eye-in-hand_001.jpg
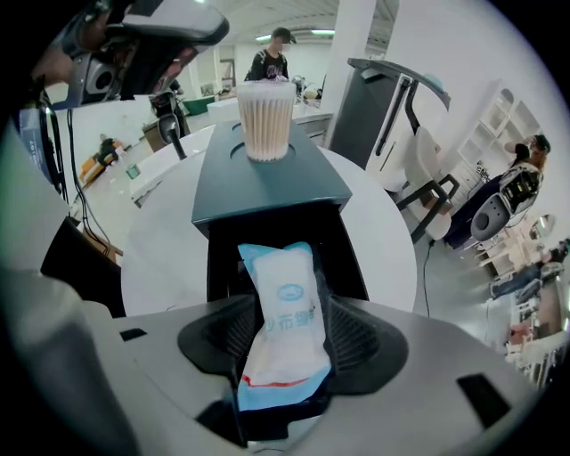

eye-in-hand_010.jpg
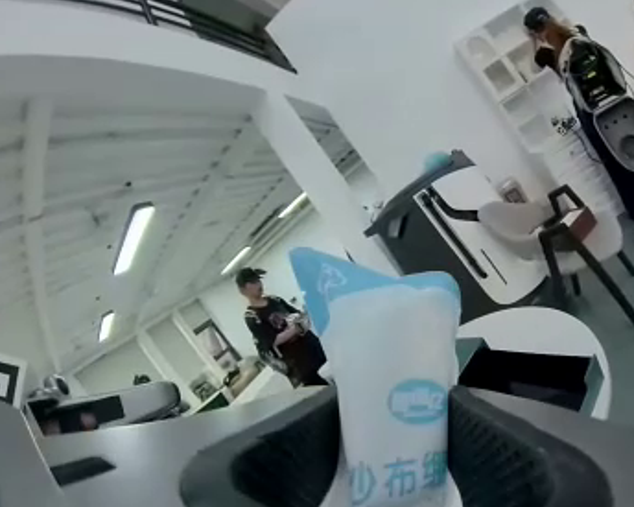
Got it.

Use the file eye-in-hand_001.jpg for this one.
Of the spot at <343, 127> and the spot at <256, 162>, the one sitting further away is the spot at <343, 127>.
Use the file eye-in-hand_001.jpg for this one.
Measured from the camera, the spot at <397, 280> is 164 millimetres away.
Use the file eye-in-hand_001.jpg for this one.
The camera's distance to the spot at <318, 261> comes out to 183 millimetres.
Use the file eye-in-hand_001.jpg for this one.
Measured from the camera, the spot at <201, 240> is 173 millimetres away.
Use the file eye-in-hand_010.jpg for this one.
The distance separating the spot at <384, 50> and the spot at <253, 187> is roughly 2594 millimetres.
